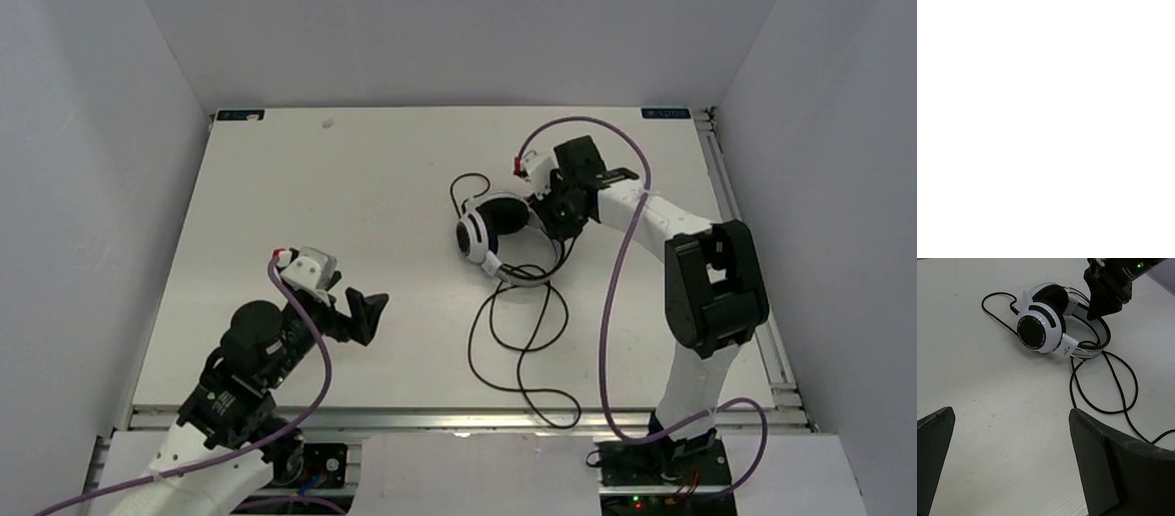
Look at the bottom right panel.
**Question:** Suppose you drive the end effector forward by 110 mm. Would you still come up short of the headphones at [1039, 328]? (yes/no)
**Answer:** yes

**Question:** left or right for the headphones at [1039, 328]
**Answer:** Looks like right.

